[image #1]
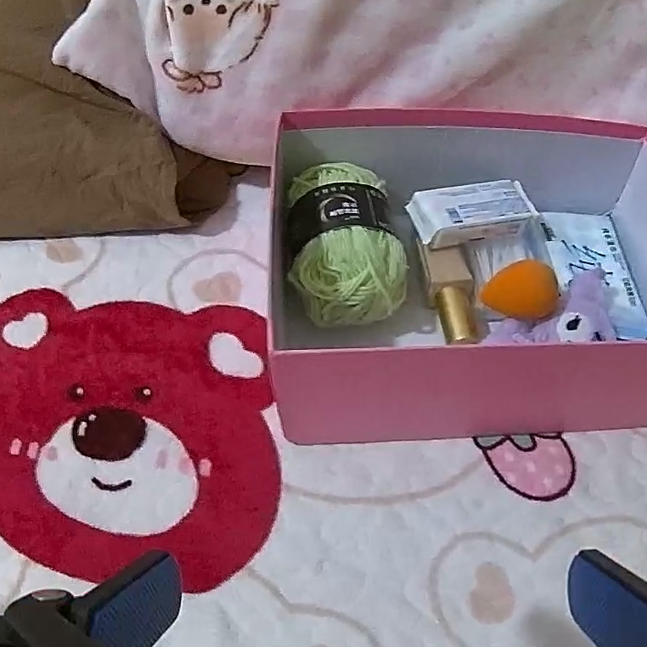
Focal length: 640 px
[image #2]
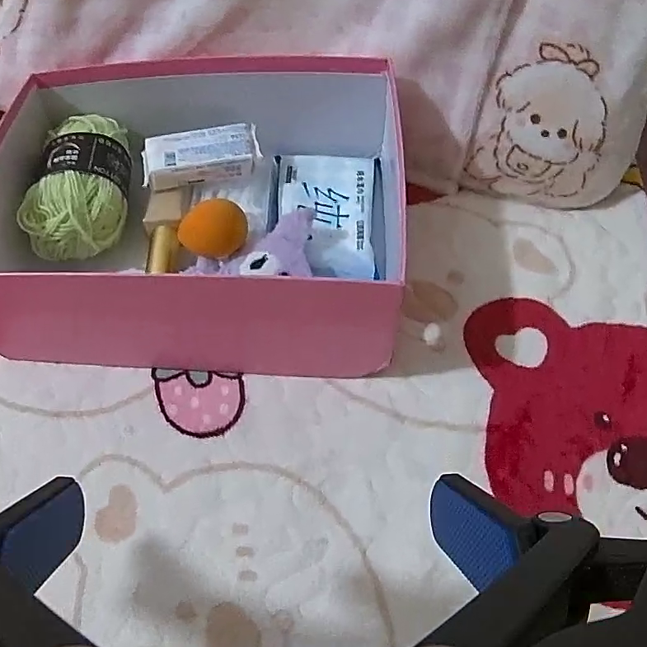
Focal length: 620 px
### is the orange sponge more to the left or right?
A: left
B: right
A

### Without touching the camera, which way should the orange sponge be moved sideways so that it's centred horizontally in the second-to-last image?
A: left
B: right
A

